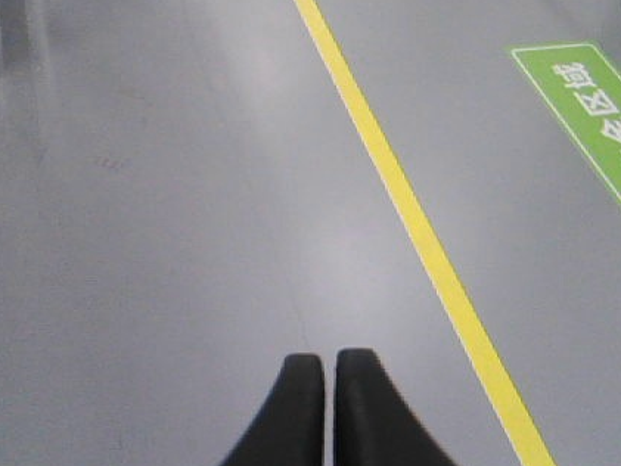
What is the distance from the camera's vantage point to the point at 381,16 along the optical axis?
1.98 meters

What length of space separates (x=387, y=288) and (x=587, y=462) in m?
0.45

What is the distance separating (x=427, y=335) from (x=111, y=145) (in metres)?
0.76

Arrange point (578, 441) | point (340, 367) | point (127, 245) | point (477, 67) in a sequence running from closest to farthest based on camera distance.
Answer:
point (340, 367), point (578, 441), point (127, 245), point (477, 67)

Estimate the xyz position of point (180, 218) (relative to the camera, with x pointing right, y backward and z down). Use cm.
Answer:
(-25.2, -141.1, -2.7)

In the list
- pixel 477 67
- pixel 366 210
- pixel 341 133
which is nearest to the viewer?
pixel 366 210

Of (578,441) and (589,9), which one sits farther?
(589,9)

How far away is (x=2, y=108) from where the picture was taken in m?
1.55

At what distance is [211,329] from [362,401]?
1.18 meters

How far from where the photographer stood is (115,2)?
6.086ft

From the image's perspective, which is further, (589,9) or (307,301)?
(589,9)

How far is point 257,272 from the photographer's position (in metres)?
1.35

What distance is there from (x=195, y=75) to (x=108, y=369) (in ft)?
2.58

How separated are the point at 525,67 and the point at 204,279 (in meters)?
1.11

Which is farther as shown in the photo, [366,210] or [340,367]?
[366,210]

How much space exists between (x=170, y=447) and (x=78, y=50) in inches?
39.98

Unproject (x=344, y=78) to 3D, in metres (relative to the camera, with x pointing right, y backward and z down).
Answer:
(0.083, -1.770, -0.379)

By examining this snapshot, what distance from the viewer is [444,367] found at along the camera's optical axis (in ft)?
4.15

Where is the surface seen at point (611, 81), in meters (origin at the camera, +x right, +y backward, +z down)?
(0.813, -1.943, -0.410)

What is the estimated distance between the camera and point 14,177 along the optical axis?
1.43m

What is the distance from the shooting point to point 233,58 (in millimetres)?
1766

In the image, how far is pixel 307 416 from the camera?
0.09 metres

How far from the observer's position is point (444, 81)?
182.8cm
